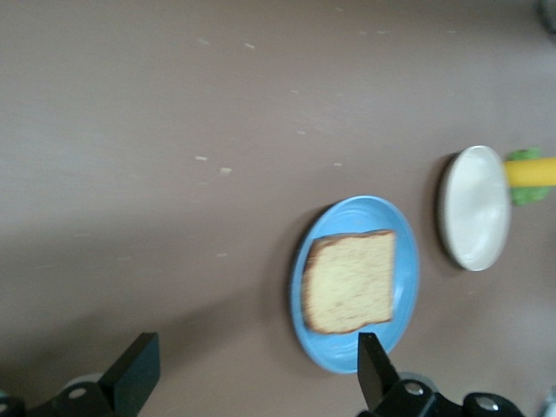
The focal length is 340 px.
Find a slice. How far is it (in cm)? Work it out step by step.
Pixel: (346, 287)
Edge pixels: (348, 234), (348, 332)
Size in the image = 332 − 234 = 98 px
Actual size ≈ 11.0 cm
Depth = focal length × actual size / size in the image = 340 × 11.0 / 98 = 38.2 cm
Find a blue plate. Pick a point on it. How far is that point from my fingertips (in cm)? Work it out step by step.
Where the fingertips would meet: pixel (259, 339), depth ≈ 16.4 cm
Blue plate: pixel (361, 213), depth ≈ 39.8 cm
Forward = object depth − fingertip depth = 39.8 − 16.4 = 23.4 cm
Right of the fingertips ≈ 10.6 cm
Down from the fingertips ≈ -6.1 cm
Distance = √(forward² + right² + down²) = √(23.4² + 10.6² + (-6.1)²) = 26.4 cm
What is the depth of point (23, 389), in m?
0.22
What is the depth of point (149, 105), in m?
0.26
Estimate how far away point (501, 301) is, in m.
0.70
